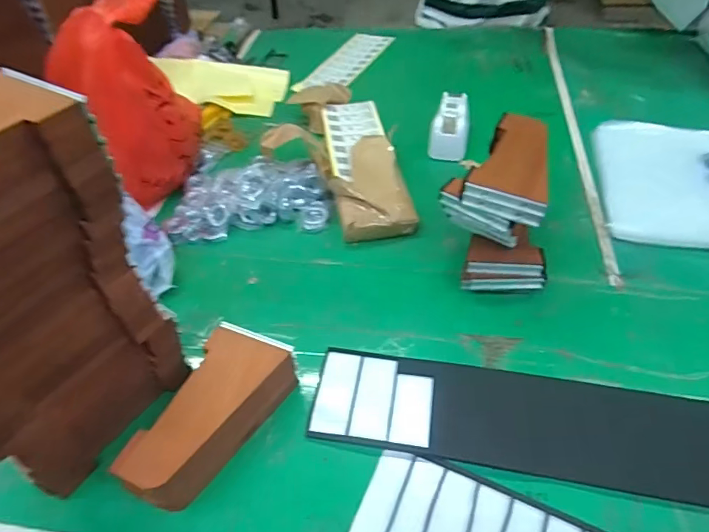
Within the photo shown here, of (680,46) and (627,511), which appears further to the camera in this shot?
(680,46)

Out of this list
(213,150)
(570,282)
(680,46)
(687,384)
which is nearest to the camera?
(687,384)

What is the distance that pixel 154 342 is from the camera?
430 mm

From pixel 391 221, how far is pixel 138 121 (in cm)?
33.6

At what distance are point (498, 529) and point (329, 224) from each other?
405 millimetres

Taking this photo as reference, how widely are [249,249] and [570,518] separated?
449 mm

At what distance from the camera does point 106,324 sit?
0.380 meters

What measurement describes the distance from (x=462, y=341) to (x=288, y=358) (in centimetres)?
19.1

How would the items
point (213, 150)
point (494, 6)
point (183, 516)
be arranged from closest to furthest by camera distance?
point (183, 516)
point (213, 150)
point (494, 6)

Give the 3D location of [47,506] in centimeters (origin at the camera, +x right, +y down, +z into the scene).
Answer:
(-26.2, 20.5, 40.2)

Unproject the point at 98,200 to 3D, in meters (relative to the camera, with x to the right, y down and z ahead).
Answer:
(-0.167, -0.042, 0.307)

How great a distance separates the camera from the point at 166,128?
2.029ft

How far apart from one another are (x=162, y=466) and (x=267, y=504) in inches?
3.80

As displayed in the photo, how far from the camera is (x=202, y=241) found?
62.4cm

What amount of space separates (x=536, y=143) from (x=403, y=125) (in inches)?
12.05

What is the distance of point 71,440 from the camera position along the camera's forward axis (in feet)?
1.278

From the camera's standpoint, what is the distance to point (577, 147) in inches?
29.18

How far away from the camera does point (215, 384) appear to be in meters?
0.413

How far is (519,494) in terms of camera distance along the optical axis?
39.6cm

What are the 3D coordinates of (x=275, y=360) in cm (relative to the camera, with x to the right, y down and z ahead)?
(-7.2, 8.6, 43.2)

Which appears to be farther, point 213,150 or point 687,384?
point 213,150

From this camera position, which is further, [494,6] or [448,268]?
[494,6]

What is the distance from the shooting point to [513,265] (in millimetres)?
523
